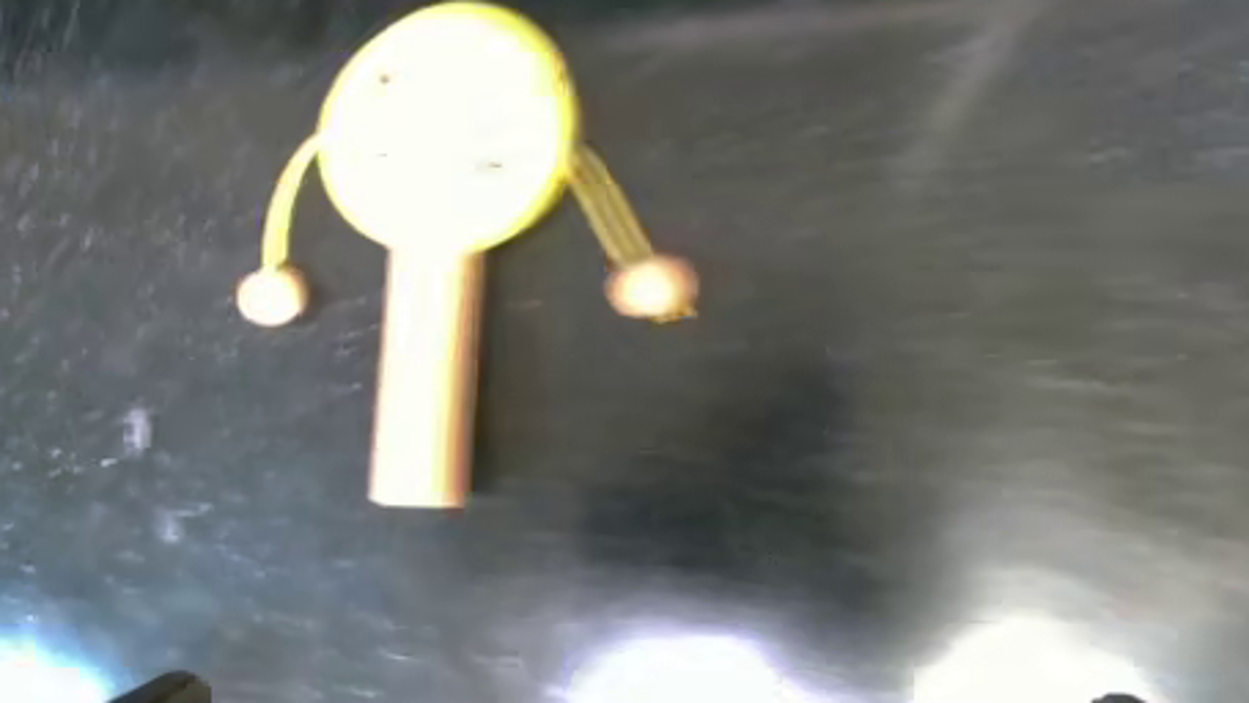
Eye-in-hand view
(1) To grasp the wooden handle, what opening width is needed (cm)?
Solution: 2.0 cm.
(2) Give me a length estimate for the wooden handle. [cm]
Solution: 5.5 cm.
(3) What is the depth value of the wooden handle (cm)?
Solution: 19.3 cm.
